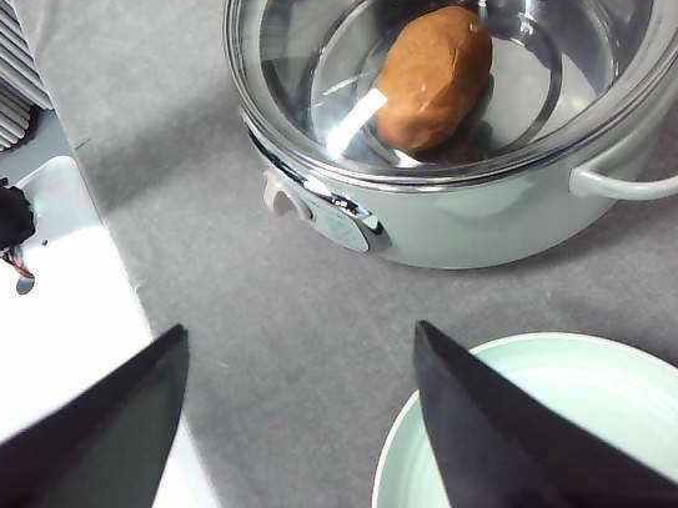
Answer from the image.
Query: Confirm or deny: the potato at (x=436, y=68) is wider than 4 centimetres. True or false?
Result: True.
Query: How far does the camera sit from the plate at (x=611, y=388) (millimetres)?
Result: Roughly 310 millimetres.
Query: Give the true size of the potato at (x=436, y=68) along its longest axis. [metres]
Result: Roughly 0.089 metres.
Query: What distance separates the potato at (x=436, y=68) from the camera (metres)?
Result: Roughly 0.317 metres.
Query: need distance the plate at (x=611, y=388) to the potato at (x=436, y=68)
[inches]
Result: Roughly 7.9 inches.
